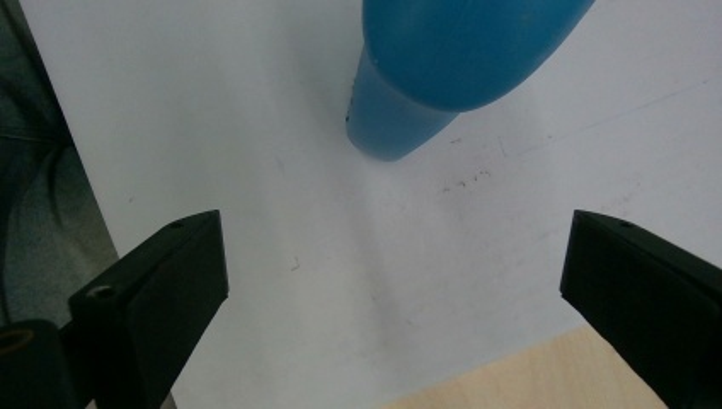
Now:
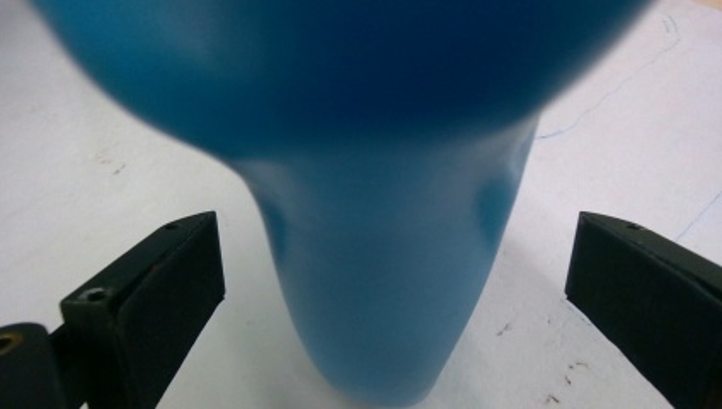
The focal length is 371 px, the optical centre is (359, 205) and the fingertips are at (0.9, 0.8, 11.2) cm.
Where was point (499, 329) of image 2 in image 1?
[453, 140]
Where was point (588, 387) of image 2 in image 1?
[483, 185]
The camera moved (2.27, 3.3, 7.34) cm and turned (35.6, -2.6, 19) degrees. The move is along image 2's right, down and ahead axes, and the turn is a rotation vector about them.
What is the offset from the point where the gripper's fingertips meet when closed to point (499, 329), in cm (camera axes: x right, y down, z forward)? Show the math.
Match in image 1: (453, 140)
Lens distortion: small, but the point shifts too little to triangulate reliably
Depth ≈ 14.7 cm
Right of the camera = (x - centre x) · depth / focal length = (499 - 359) · 14.7 / 371 = 5.5 cm
Down from the camera = (y - centre y) · depth / focal length = (329 - 205) · 14.7 / 371 = 4.9 cm
Offset = (right, down, depth) - fingertips = (5.5, 4.9, 14.7) - (0.9, 0.8, 11.2) = (4.6, 4.1, 3.5) cm
Between the fingers? no
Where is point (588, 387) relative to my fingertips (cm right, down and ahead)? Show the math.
Match in image 1: (483, 185)
Lens distortion: small
Without the rotation = (483, 185) rotated by (-35.6, 2.6, -19) degrees = (548, 384)
Shift in x = 548 - 588 = -40 px
Pixels from centre = 548 - 359 = 189 px
Depth = (focal length · move right - pixels from centre · move ahead) / shift = (371 · 2.27 - 189 · 7.34) / (-40) = (842.17 - 1387.26) / (-40) = -545.09 / (-40) = 13.6 cm
Right of the camera ≈ 8.5 cm
Down from the camera ≈ 6.8 cm
Offset = (right, down, depth) - fingertips = (8.5, 6.8, 13.6) - (0.9, 0.8, 11.2) = (7.6, 6.0, 2.4) cm
Between the fingers? no
